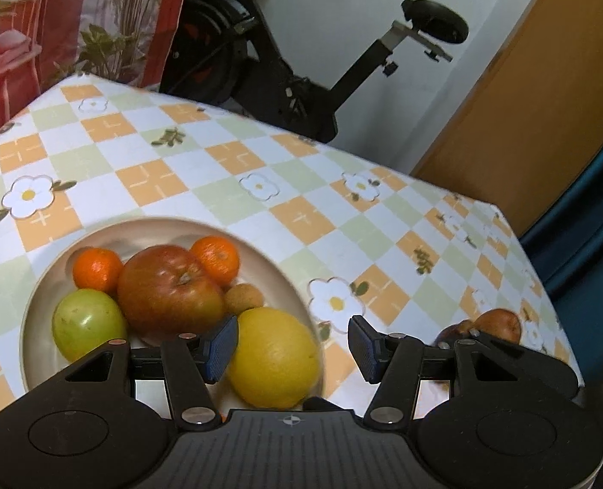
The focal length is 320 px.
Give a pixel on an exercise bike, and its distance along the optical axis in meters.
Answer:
[298, 84], 0.763 meters

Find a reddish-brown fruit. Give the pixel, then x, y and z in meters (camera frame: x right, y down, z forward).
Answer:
[497,325], at (0.201, 0.082, 0.275)

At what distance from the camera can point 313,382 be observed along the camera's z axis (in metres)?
0.169

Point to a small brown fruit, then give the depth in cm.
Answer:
(243,297), 20.8 cm

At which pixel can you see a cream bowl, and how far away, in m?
(149, 222), 0.214 m

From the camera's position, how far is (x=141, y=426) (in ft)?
0.172

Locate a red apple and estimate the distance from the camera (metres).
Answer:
[168, 290], 0.154 metres

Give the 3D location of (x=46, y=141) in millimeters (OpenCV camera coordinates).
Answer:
(-266, -109, 243)

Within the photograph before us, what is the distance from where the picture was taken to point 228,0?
79.7 cm

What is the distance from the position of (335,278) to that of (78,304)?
0.213 m

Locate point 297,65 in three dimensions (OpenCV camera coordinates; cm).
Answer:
(-1.0, -71.4, 113.9)

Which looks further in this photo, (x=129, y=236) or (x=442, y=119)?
(x=442, y=119)

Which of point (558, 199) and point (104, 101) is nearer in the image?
point (104, 101)

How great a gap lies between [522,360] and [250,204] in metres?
0.264

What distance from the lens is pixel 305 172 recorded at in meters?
0.384

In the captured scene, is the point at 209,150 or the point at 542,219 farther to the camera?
the point at 542,219

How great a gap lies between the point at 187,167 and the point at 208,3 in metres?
0.901

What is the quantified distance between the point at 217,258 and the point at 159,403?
103 millimetres

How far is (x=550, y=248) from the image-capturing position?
0.617 metres

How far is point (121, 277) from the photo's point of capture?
0.158 metres

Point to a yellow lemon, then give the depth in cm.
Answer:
[275, 358], 15.8 cm

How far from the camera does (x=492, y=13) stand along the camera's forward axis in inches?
30.11

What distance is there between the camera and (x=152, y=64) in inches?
32.77
